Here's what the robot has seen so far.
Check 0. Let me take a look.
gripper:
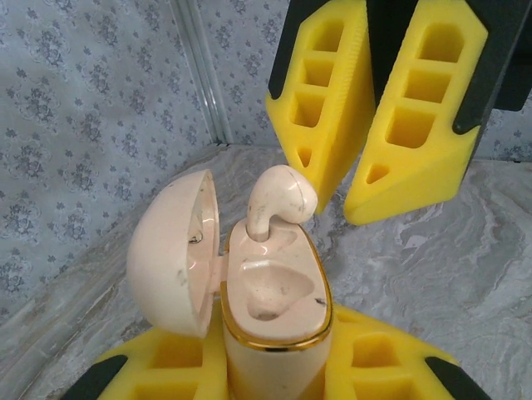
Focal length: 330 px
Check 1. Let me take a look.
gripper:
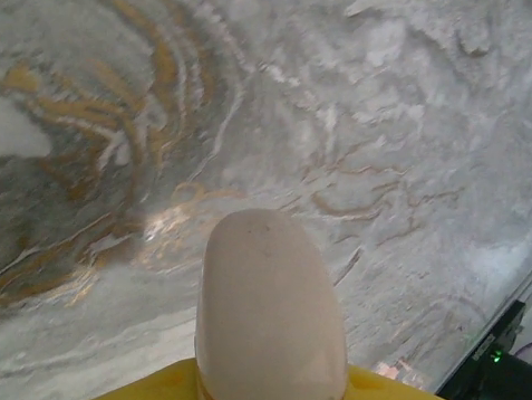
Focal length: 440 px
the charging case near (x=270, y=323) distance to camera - 6.0 cm.
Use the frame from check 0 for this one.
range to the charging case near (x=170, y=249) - 6.0 cm.
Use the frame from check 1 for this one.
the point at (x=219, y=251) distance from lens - 7.0 cm.
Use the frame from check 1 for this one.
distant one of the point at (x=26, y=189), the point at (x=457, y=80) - The point at (x=457, y=80).
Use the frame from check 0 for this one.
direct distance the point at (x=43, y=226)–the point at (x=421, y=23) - 57.5 cm.
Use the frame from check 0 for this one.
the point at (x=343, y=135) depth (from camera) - 8.9 cm.
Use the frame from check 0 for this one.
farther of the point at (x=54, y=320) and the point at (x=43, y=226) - The point at (x=43, y=226).
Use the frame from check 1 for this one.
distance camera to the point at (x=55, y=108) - 8.9 cm.
